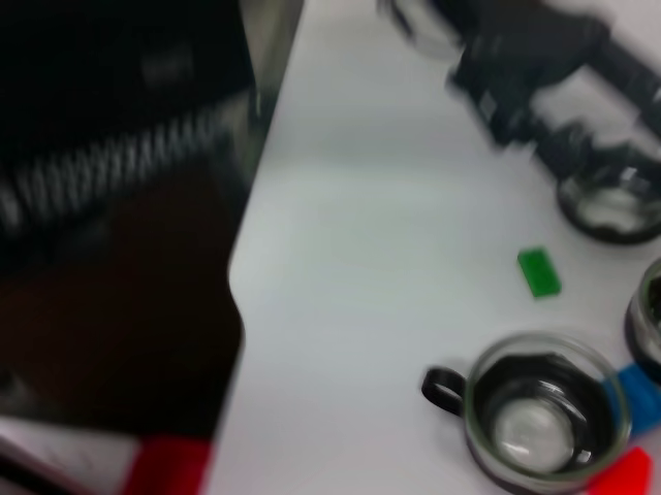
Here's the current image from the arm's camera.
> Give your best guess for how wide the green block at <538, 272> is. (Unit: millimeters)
Around 20mm.
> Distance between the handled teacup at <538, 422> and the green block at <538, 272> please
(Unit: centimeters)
Around 9.9cm.
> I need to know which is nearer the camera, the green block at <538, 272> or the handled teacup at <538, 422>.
The handled teacup.
